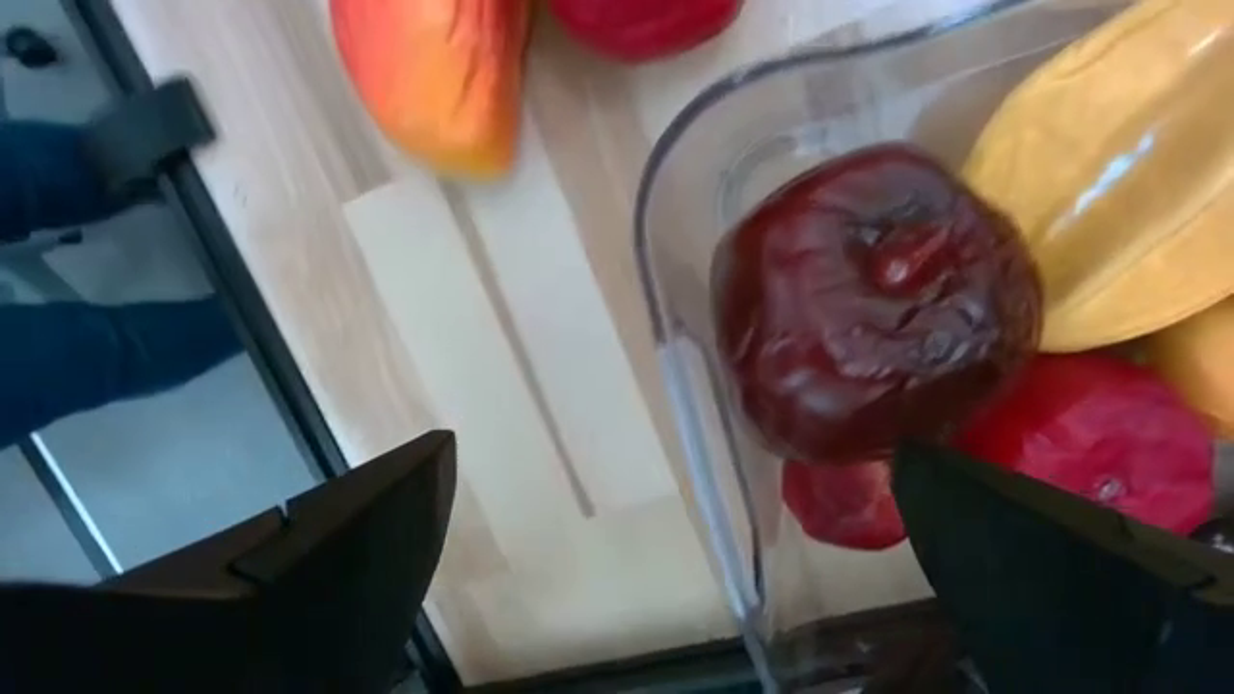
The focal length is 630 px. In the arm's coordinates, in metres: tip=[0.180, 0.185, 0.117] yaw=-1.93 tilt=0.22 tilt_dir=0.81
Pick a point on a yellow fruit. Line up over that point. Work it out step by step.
Yellow fruit: pixel (1121, 174)
Going straight down, the gripper lands at: (719, 307)
Error right in the picture ≈ 0.097 m
Error up in the picture ≈ 0.047 m
Picture right, in the arm's axes = (cos(yaw), sin(yaw)) = (cos(-1.93), sin(-1.93)) = (-0.352, -0.936)
Picture up, in the arm's axes = (-sin(yaw), cos(yaw)) = (0.936, -0.352)
Move = error right × picture right + error up × picture up = 0.097 × (-0.352, -0.936) + 0.047 × (0.936, -0.352) = (0.010, -0.107) m
New position = tip + move = (0.180, 0.185) + (0.010, -0.107) = (0.190, 0.078) m
Distance to move = √(0.010² + (-0.107)²) = 0.107 m
Lined up to begin with (within 0.02 m)? 0.107 ≥ 0.02, so no
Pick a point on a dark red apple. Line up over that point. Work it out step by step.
Dark red apple: pixel (878, 299)
Going straight down, the gripper lands at: (719, 307)
Error right in the picture ≈ 0.037 m
Error up in the picture ≈ 0.022 m
Picture right, in the arm's axes = (cos(yaw), sin(yaw)) = (cos(-1.93), sin(-1.93)) = (-0.352, -0.936)
Picture up, in the arm's axes = (-sin(yaw), cos(yaw)) = (0.936, -0.352)
Move = error right × picture right + error up × picture up = 0.037 × (-0.352, -0.936) + 0.022 × (0.936, -0.352) = (0.008, -0.042) m
New position = tip + move = (0.180, 0.185) + (0.008, -0.042) = (0.188, 0.143) m
Distance to move = √(0.008² + (-0.042)²) = 0.043 m
Lined up to begin with (within 0.02 m)? 0.043 ≥ 0.02, so no
